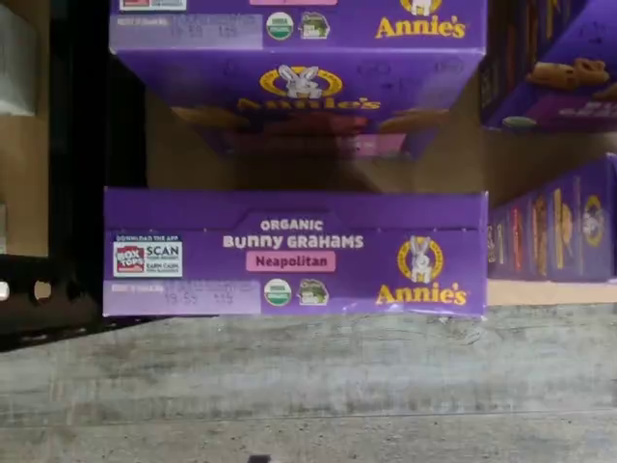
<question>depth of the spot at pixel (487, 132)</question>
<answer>0.406 meters</answer>
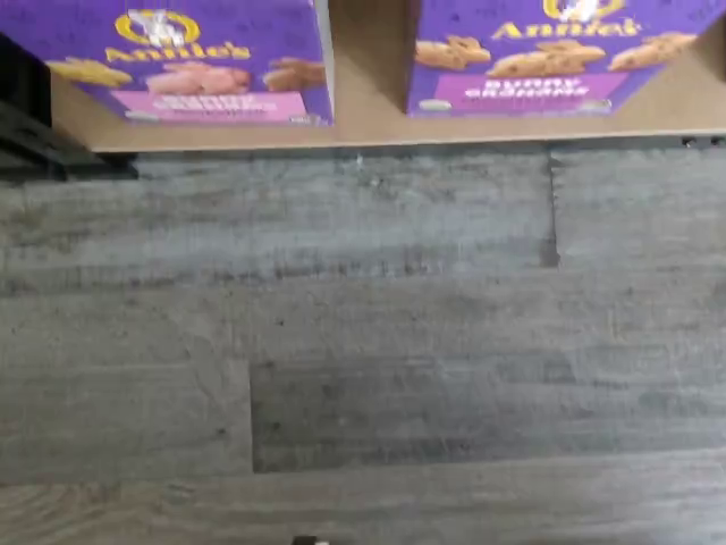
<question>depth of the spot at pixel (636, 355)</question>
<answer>0.521 meters</answer>
